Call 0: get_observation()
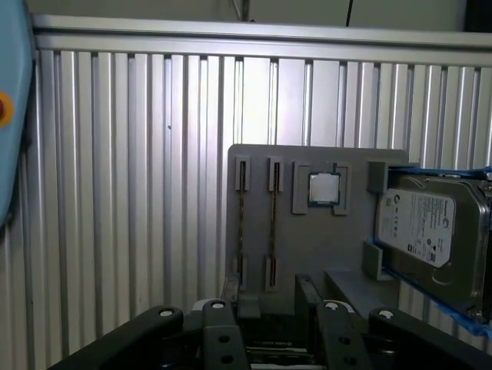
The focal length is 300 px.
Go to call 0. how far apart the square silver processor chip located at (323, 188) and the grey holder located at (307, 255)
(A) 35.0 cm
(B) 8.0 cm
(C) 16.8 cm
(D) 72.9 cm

(B) 8.0 cm

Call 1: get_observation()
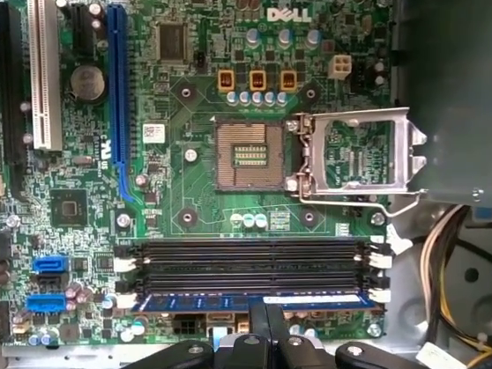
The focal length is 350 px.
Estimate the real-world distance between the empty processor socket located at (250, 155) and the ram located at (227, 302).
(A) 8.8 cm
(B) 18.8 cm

(A) 8.8 cm

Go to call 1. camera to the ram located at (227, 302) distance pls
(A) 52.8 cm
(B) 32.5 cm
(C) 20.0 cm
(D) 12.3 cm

(C) 20.0 cm

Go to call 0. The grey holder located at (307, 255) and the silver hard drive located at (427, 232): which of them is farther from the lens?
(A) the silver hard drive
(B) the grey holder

(B) the grey holder

